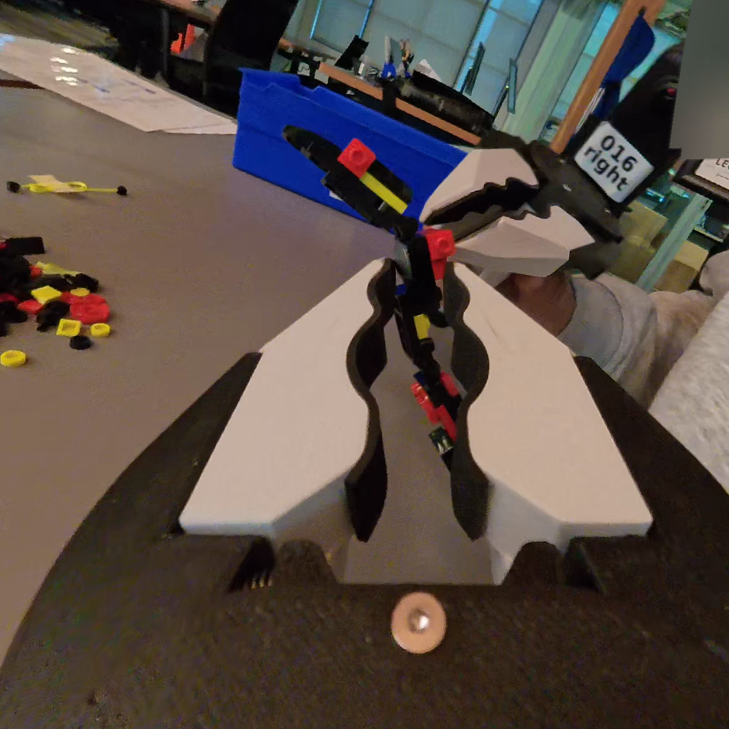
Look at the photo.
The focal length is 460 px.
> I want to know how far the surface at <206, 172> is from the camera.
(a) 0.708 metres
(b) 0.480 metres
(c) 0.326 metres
(b) 0.480 metres
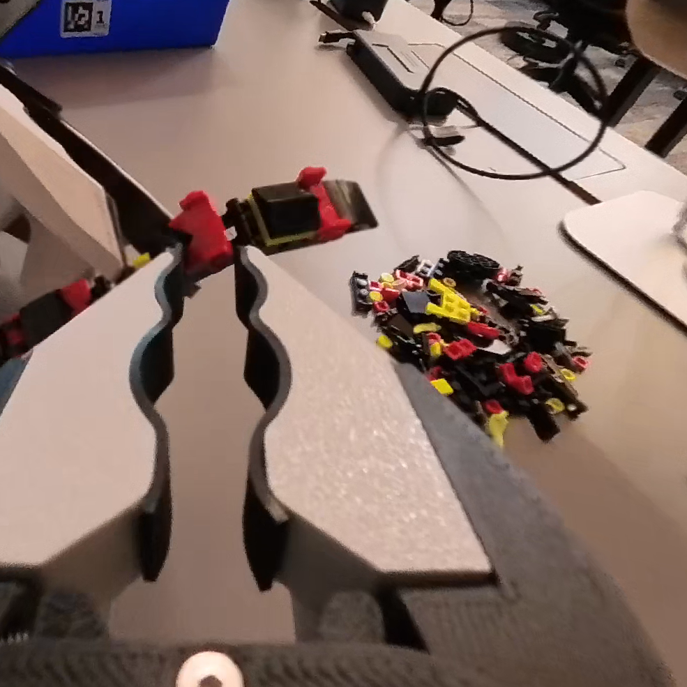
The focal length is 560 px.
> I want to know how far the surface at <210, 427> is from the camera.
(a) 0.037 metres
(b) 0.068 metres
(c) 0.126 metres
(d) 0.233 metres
(d) 0.233 metres
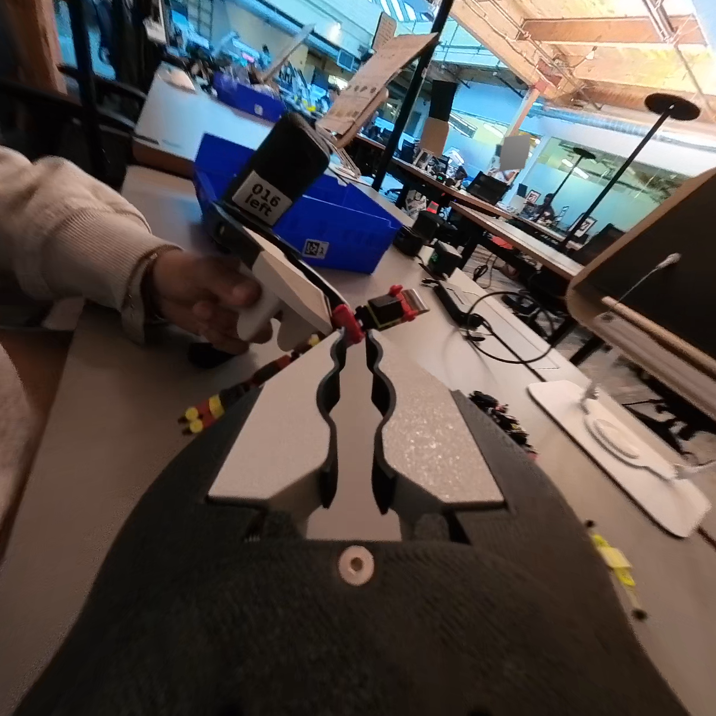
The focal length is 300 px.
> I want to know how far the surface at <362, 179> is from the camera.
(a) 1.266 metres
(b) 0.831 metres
(a) 1.266 metres
